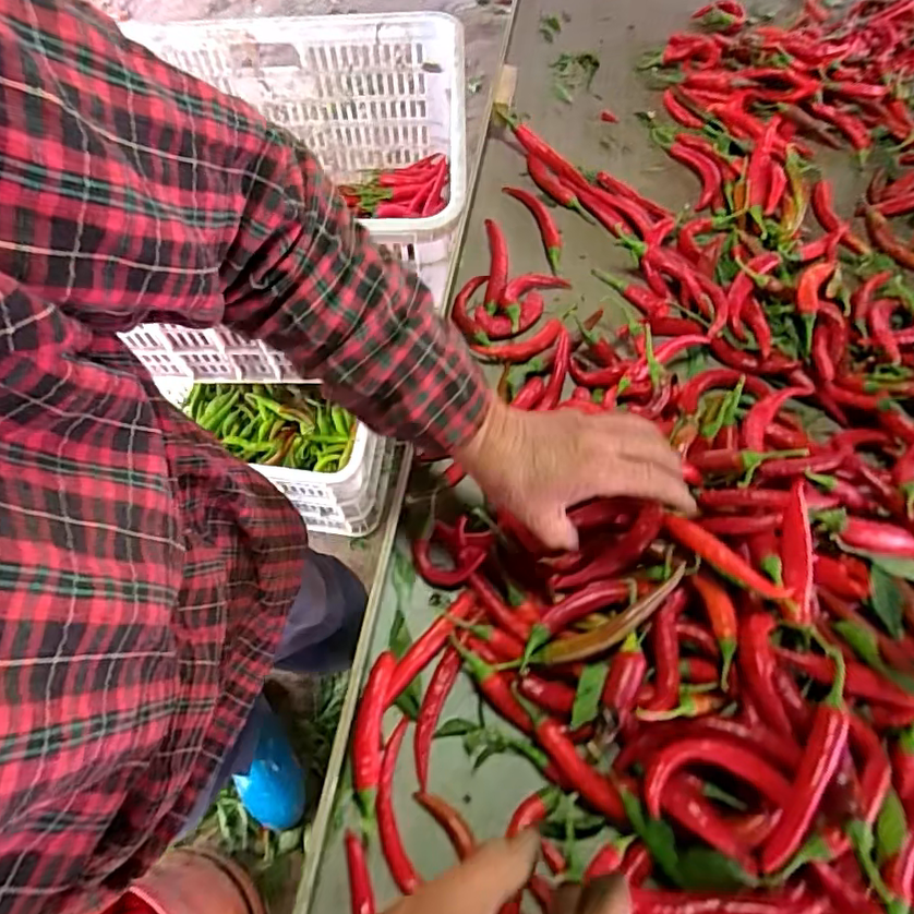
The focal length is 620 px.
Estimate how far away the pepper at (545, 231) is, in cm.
69.9
